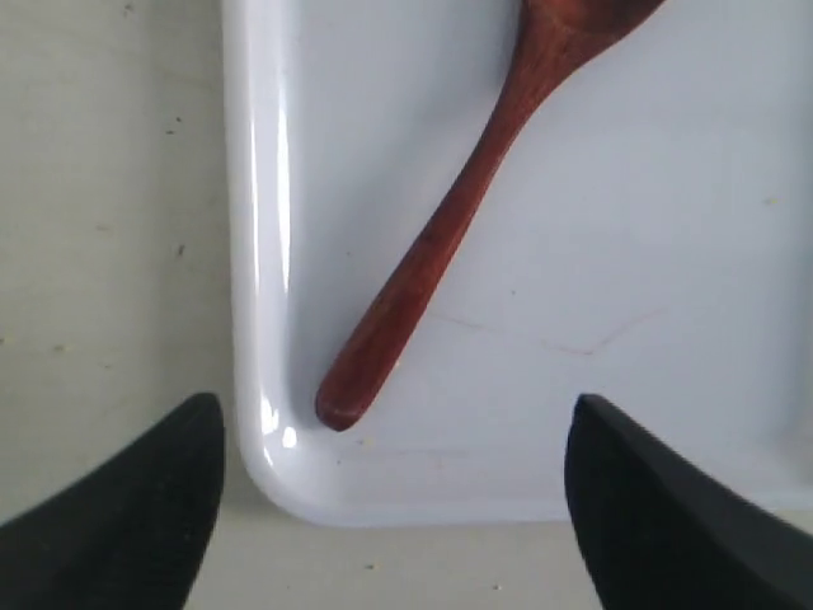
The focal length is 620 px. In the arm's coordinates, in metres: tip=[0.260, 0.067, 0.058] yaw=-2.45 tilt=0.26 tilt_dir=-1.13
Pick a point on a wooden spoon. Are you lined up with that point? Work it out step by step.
Wooden spoon: at (563, 32)
Spot straight below the gripper: (384, 362)
Error right in the picture ≈ 0.048 m
Error up in the picture ≈ 0.094 m
Picture right, in the arm's axes = (cos(yaw), sin(yaw)) = (cos(-2.45), sin(-2.45)) = (-0.770, -0.638)
Picture up, in the arm's axes = (-sin(yaw), cos(yaw)) = (0.638, -0.770)
Move = error right * picture right + error up * picture up = 0.048 * (-0.770, -0.638) + 0.094 * (0.638, -0.770) = (0.023, -0.103) m
Goal = tip + move = (0.260, 0.067) + (0.023, -0.103) = (0.283, -0.036) m
Length of the move = sqrt(0.023^2 + (-0.103)^2) = 0.106 m
Lined up (within 0.02 m)? 0.106 >= 0.02, so no
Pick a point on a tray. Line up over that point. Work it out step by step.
Tray: at (633, 261)
Spot straight below the gripper: (384, 362)
Error right in the picture ≈ 0.076 m
Error up in the picture ≈ 0.031 m
Picture right, in the arm's axes = (cos(yaw), sin(yaw)) = (cos(-2.45), sin(-2.45)) = (-0.770, -0.638)
Picture up, in the arm's axes = (-sin(yaw), cos(yaw)) = (0.638, -0.770)
Move = error right * picture right + error up * picture up = 0.076 * (-0.770, -0.638) + 0.031 * (0.638, -0.770) = (-0.039, -0.072) m
Goal = tip + move = (0.260, 0.067) + (-0.039, -0.072) = (0.221, -0.005) m
Length of the move = sqrt((-0.039)^2 + (-0.072)^2) = 0.082 m
Lined up to begin with (within 0.02 m)? 0.082 >= 0.02, so no
